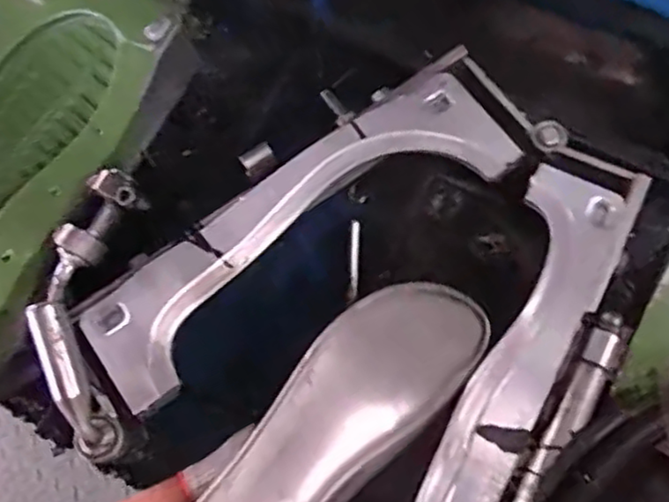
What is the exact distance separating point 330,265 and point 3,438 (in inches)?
35.49

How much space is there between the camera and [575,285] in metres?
0.47

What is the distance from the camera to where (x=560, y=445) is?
43.1 cm

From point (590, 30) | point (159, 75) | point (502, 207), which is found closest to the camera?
point (159, 75)

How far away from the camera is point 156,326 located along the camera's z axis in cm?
49.9

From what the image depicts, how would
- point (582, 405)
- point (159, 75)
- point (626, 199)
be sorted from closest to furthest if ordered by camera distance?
point (582, 405) < point (626, 199) < point (159, 75)

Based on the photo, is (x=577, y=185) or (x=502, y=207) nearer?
(x=577, y=185)

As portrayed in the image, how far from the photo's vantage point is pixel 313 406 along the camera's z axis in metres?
0.45

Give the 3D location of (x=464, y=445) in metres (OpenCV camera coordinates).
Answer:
(0.089, 0.132, 0.444)

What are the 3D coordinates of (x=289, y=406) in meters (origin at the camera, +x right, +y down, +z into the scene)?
(-0.030, 0.106, 0.454)

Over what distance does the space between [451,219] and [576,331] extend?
8.83 inches

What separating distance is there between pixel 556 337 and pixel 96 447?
0.34m

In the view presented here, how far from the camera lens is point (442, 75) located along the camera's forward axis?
0.55m

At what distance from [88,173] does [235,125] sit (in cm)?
18.5

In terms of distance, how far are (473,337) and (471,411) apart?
0.05m

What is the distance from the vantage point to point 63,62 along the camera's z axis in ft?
1.92

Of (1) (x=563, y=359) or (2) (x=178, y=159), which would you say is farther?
(2) (x=178, y=159)

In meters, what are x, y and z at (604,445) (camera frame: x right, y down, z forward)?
(0.175, 0.126, 0.419)

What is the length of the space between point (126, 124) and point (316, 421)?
0.29 metres

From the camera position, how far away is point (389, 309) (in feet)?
1.53

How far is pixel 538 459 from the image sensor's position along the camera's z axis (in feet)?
1.42

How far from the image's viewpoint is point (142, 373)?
491 mm
